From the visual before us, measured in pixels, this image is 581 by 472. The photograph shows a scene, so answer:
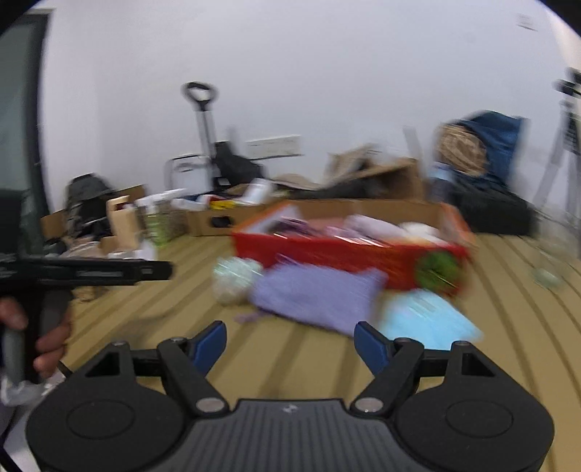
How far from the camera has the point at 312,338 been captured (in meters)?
0.270

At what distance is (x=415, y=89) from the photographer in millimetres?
836

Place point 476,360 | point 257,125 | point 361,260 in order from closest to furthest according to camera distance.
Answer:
point 476,360, point 361,260, point 257,125

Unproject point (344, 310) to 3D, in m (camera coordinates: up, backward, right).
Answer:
(-0.051, -0.277, 0.055)

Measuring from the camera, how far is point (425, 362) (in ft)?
0.272

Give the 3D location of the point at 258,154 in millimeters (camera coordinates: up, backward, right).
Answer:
(495, -1167, -154)

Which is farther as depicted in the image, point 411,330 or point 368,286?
point 368,286

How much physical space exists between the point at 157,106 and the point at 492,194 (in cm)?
161.0

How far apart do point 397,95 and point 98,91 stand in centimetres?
189.1

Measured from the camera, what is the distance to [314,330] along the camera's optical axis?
28.1 centimetres

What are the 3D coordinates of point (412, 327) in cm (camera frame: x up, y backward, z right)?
(-5.7, -21.4, 10.5)

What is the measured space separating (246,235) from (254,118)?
95.1 centimetres

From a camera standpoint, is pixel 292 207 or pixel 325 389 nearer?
pixel 325 389

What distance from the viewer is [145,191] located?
142.6 cm

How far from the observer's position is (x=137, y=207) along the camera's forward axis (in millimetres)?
633

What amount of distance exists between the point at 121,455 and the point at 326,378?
0.668ft

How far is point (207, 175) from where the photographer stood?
4.187ft

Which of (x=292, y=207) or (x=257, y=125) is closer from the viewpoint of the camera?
(x=292, y=207)

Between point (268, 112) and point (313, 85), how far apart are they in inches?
9.15

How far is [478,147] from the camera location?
2.312 ft

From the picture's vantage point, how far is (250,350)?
26.0 cm

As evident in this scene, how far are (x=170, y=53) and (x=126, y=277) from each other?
4.998ft

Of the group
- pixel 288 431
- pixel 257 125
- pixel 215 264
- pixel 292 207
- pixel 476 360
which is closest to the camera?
pixel 288 431
